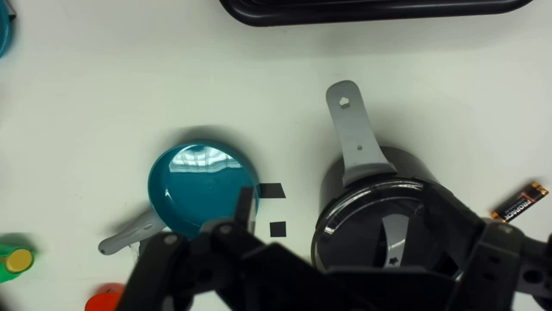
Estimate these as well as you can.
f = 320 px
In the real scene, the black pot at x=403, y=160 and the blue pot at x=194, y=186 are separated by 211 millimetres, point to point.
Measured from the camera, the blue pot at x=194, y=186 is 340 millimetres away.
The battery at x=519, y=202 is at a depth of 291 millimetres.
